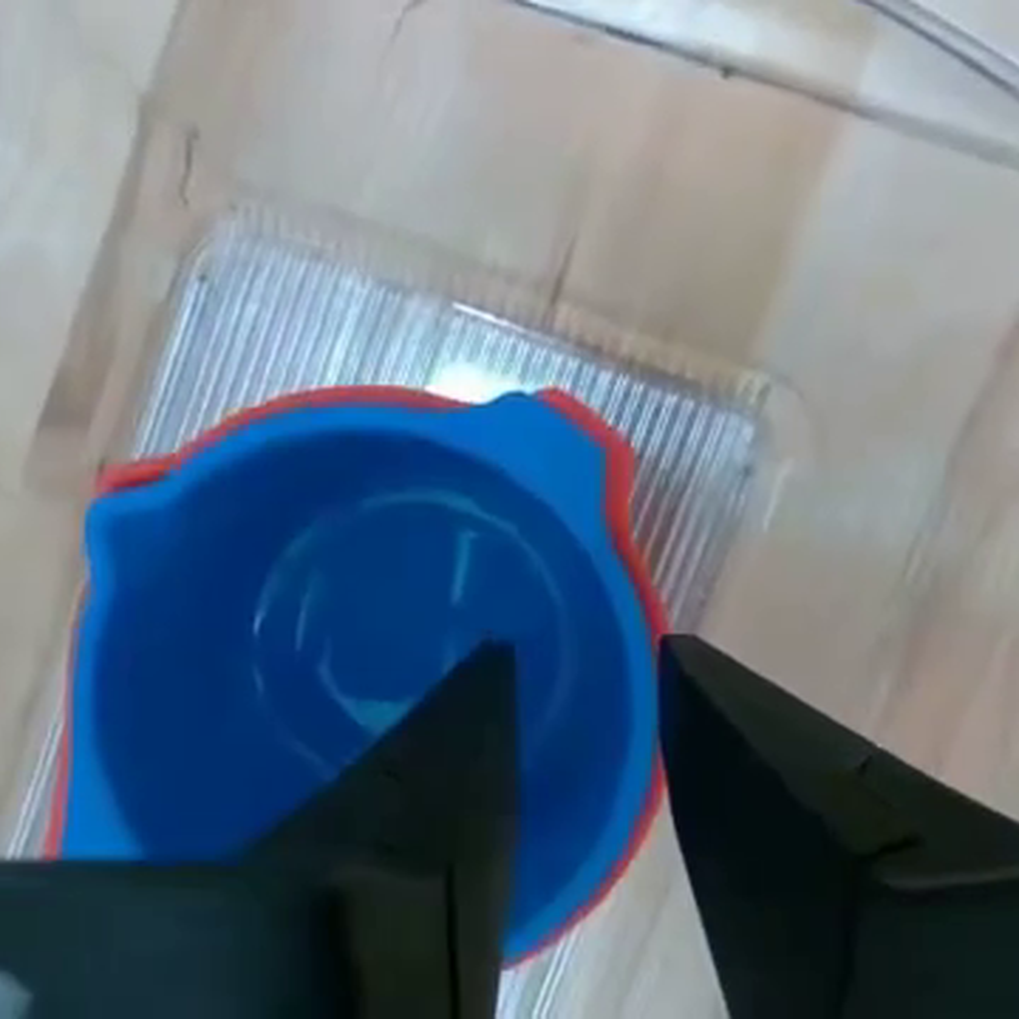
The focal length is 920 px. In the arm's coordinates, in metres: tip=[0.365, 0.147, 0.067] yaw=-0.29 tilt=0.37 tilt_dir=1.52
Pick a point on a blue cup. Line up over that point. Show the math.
Blue cup: at (355, 666)
Spot straight below the gripper: (587, 617)
Gap right in the image ≈ -0.041 m
Gap up in the image ≈ -0.007 m
Image right, in the arm's axes = (cos(yaw), sin(yaw)) = (cos(-0.29), sin(-0.29)) = (0.958, -0.286)
Image up, in the arm's axes = (-sin(yaw), cos(yaw)) = (0.286, 0.958)
Move = gap right × image right + gap up × image up = -0.041 × (0.958, -0.286) + (-0.007) × (0.286, 0.958) = (-0.041, 0.005) m
Goal = tip + move = (0.365, 0.147) + (-0.041, 0.005) = (0.324, 0.152) m
Distance to move = √((-0.041)² + 0.005²) = 0.041 m
Lined up already (within 0.02 m)? 0.041 ≥ 0.02, so no
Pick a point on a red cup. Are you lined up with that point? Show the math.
Red cup: at (618, 499)
Spot straight below the gripper: (587, 617)
Gap right in the image ≈ 0.005 m
Gap up in the image ≈ 0.021 m
Image right, in the arm's axes = (cos(yaw), sin(yaw)) = (cos(-0.29), sin(-0.29)) = (0.958, -0.286)
Image up, in the arm's axes = (-sin(yaw), cos(yaw)) = (0.286, 0.958)
Move = gap right × image right + gap up × image up = 0.005 × (0.958, -0.286) + 0.021 × (0.286, 0.958) = (0.011, 0.019) m
Goal = tip + move = (0.365, 0.147) + (0.011, 0.019) = (0.376, 0.166) m
Distance to move = √(0.011² + 0.019²) = 0.022 m
Lined up (within 0.02 m)? 0.022 ≥ 0.02, so no
